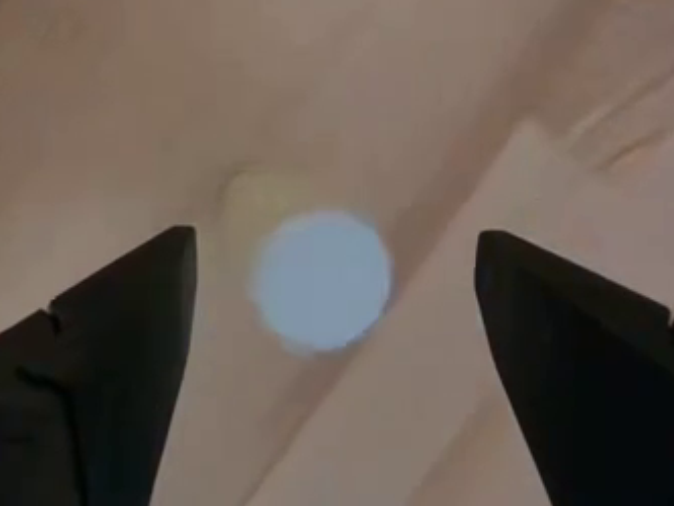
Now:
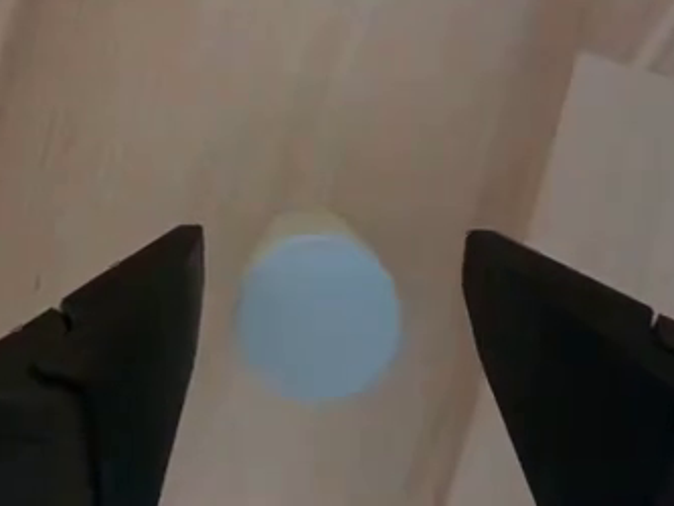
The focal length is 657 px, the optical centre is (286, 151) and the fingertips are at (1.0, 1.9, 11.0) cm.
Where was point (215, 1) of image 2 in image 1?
out of view
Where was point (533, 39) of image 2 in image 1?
[497, 95]
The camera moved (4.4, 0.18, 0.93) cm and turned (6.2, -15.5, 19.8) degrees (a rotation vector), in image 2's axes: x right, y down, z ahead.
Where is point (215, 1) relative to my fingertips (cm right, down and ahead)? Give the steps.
Match in image 1: out of view, so can't triangulate
Depth ≈ 16.6 cm
Right of the camera = (x - centre x) × depth / focal length = (215 - 286) × 16.6 / 657 = -1.8 cm
Down from the camera = (y - centre y) × depth / focal length = (1 - 151) × 16.6 / 657 = -3.8 cm
From the fingertips = (right, down, depth) - fingertips = (-1.8, -3.8, 16.6) - (1.0, 1.9, 11.0) = (-2.8, -5.7, 5.6) cm
Between the fingers? no
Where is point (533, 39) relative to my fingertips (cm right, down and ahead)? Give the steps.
Match in image 1: (497, 95)
Lens distortion: small
Without the rotation = (497, 95) rotated by (-6.2, 15.5, -19.8) degrees = (686, 53)
Shift in x = 686 - 533 = 153 px
Pixels from centre = 686 - 286 = 400 px
Depth = (focal length × move right - pixels from centre × move ahead) / shift = (657 × 4.4 - 400 × 0.93) / 153 = (2890.8 - 372) / 153 = 2518.8 / 153 = 16.5 cm
Right of the camera = (x - centre x) × depth / focal length = (533 - 286) × 16.5 / 657 = 6.2 cm
Down from the camera = (y - centre y) × depth / focal length = (39 - 151) × 16.5 / 657 = -2.8 cm
From the fingertips = (right, down, depth) - fingertips = (6.2, -2.8, 16.5) - (1.0, 1.9, 11.0) = (5.2, -4.7, 5.5) cm
Between the fingers? no
